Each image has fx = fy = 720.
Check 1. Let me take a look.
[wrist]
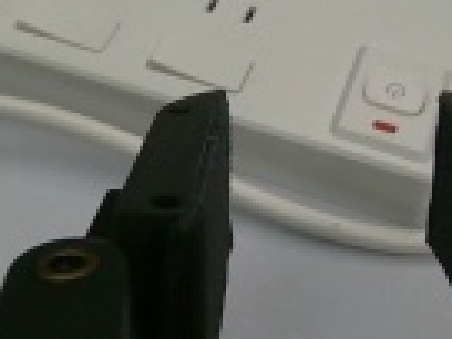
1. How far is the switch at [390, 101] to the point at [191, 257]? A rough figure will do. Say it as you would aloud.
fourteen centimetres
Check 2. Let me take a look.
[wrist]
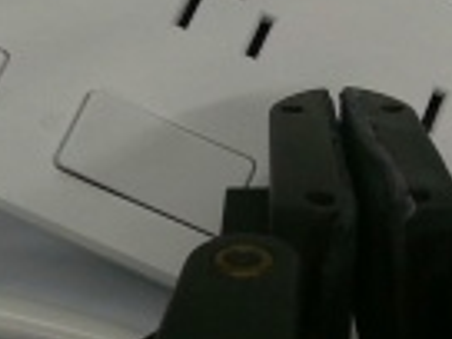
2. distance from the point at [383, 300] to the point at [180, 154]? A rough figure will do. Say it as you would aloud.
five centimetres
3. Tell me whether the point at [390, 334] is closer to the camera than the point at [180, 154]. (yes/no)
yes
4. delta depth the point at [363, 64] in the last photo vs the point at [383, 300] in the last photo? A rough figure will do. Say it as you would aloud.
four centimetres
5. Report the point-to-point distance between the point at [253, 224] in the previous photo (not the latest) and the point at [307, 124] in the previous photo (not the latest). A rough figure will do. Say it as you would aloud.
three centimetres
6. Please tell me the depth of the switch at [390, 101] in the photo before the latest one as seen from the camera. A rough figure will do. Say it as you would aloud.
twenty-one centimetres
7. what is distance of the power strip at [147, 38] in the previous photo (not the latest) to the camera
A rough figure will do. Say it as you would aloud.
twenty-two centimetres
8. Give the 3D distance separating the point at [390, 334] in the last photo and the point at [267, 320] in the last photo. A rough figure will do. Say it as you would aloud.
two centimetres
